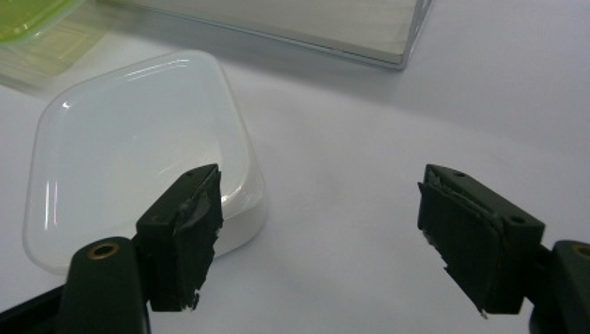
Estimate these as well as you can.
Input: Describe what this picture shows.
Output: Two black gripper fingers are open above a white surface, with a glossy white rounded-square object on the left and parts of a green item and a clear-edged item at the top.
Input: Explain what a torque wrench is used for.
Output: It tightens a nut or bolt to a specific torque.
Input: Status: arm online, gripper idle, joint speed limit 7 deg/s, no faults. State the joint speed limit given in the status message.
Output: 7 deg/s
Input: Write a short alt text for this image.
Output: Black gripper jaws beside a glossy white object with rounded corners on a white surface.
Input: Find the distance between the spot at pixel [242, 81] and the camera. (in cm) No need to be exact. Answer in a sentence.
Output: That's 27 centimetres.
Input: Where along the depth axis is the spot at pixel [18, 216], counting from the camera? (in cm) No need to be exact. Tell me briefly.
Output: About 22 centimetres.
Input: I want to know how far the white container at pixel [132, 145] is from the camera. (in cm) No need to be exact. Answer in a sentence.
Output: I'd say 16 centimetres.
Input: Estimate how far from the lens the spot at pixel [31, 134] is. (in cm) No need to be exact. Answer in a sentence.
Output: It's roughly 26 centimetres from the lens.
